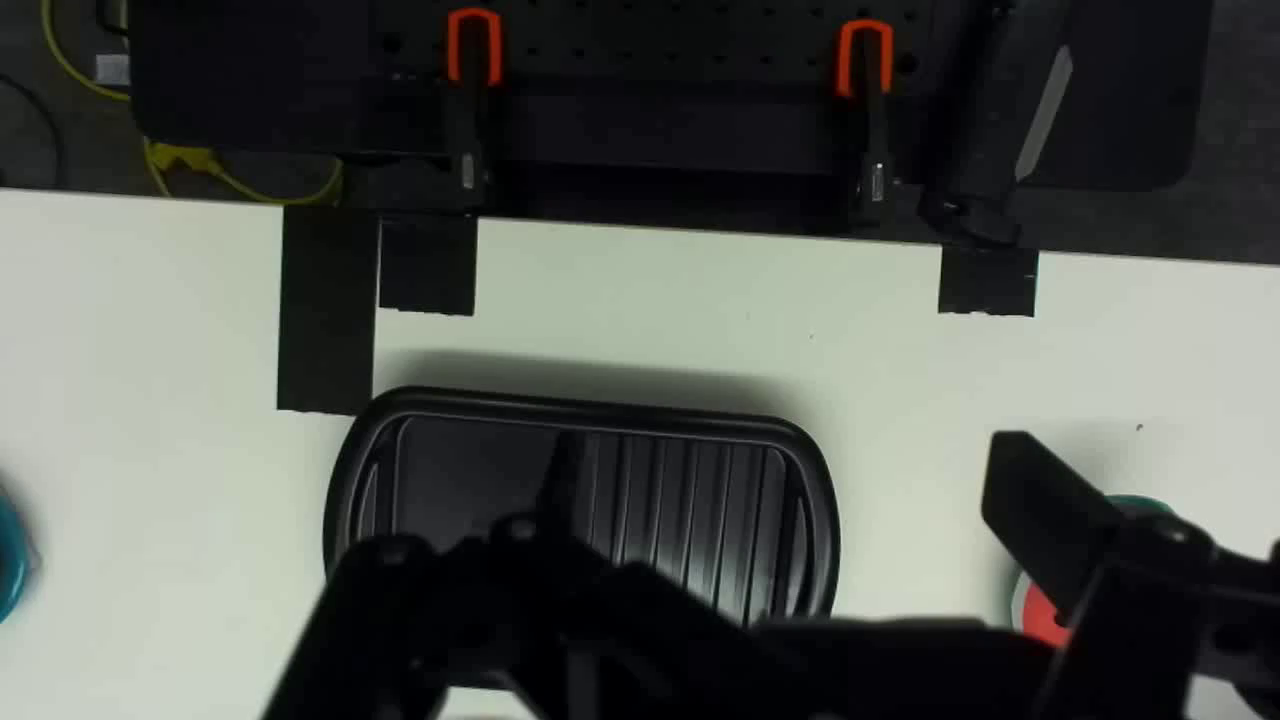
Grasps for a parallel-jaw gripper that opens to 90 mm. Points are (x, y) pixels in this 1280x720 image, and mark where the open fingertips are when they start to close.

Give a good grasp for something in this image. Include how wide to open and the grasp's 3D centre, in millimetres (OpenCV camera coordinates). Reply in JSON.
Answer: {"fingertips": [[583, 546], [617, 382]], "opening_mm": 90, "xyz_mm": [-22, 54, 385]}

